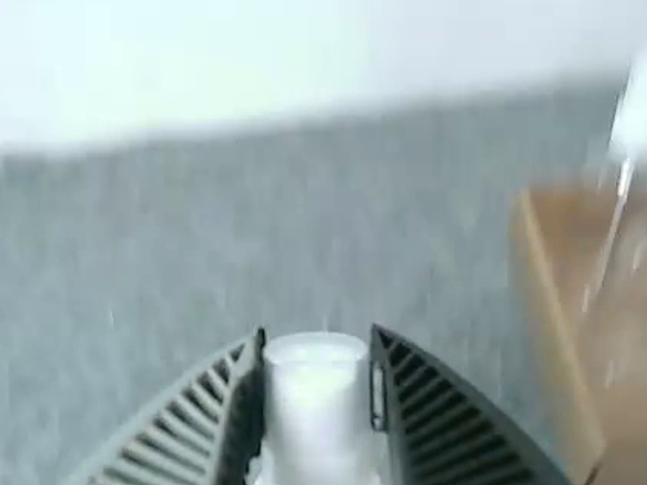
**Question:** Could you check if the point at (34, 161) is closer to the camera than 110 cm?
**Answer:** Yep

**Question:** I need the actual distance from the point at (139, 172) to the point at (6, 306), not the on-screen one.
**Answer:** 11.1 cm

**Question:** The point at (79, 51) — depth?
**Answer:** 44.5 cm

